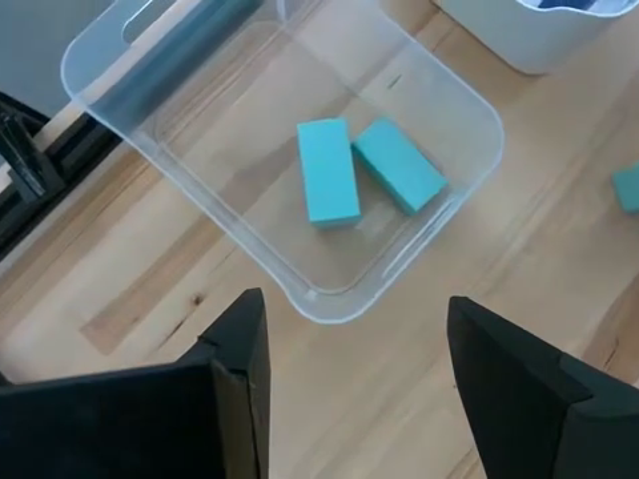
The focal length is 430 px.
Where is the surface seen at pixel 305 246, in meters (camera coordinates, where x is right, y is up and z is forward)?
(-0.009, -0.005, 0.287)

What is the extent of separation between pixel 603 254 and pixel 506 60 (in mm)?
151

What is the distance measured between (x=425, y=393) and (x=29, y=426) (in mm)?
264

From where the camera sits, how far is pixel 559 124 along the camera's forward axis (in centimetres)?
28.9

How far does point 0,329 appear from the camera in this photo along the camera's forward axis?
0.958 ft

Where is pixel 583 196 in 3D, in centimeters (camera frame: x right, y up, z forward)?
(18.2, 3.0, 28.2)

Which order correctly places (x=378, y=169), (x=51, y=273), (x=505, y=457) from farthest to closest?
1. (x=51, y=273)
2. (x=378, y=169)
3. (x=505, y=457)

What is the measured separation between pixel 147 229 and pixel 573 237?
0.938 ft

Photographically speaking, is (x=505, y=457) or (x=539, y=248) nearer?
(x=505, y=457)

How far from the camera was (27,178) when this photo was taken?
27.1cm

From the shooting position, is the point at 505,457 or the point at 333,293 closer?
the point at 505,457

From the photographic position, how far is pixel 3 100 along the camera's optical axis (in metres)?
0.286

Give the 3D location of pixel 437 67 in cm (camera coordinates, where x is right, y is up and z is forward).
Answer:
(8.3, 12.1, 29.8)

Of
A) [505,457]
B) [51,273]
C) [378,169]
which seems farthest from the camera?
[51,273]

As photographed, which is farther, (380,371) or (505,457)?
(380,371)

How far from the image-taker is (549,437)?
6.0 centimetres

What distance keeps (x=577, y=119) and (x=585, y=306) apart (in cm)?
13.1

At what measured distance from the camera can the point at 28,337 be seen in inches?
11.42

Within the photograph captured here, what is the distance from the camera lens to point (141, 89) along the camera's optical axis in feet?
0.940

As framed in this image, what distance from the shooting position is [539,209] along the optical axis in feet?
0.926

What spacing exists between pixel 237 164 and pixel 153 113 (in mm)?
67

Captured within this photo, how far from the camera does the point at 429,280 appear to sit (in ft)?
0.921

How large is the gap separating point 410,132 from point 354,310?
0.417ft
